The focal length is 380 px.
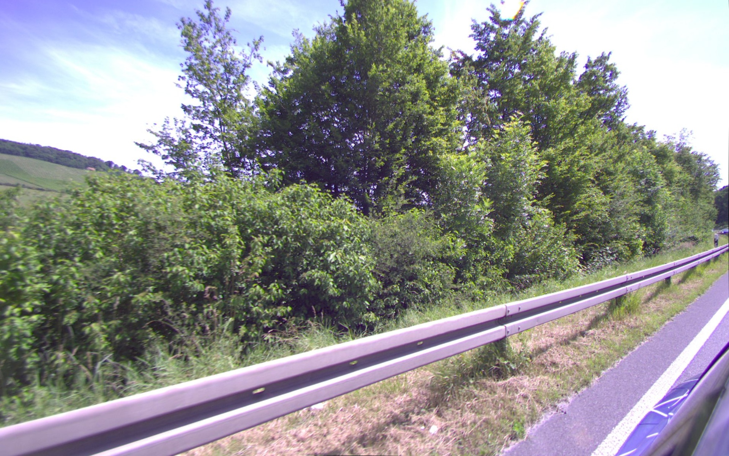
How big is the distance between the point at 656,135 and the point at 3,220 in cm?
4313

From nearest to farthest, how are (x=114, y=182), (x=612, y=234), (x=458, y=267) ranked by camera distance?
(x=114, y=182)
(x=458, y=267)
(x=612, y=234)

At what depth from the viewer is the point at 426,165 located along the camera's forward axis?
974 cm

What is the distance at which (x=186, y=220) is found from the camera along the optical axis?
4269 mm

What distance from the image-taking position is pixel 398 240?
6.08 meters

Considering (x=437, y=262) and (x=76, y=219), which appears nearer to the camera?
(x=76, y=219)

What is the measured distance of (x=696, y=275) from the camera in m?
10.8

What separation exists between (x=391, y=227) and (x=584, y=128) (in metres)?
11.3

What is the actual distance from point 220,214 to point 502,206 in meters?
7.84

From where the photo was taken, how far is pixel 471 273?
8426mm

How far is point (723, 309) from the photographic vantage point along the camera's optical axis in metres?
6.92

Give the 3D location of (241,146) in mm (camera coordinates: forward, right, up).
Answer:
(10336, -3235, 2029)

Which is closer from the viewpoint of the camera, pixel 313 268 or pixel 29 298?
pixel 29 298

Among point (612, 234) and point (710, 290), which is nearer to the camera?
point (710, 290)

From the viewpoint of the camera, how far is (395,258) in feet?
23.5

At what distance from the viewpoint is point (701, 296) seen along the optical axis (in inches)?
320

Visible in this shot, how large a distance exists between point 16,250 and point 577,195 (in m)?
15.8

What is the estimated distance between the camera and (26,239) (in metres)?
3.86

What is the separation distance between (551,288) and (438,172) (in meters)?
3.58

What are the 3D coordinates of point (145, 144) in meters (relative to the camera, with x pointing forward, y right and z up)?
(10.42, -5.93, 2.11)

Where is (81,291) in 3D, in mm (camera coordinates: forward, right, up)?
(3966, -2929, -685)

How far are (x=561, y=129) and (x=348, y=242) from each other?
40.0 ft

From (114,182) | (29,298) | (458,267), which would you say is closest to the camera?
(29,298)
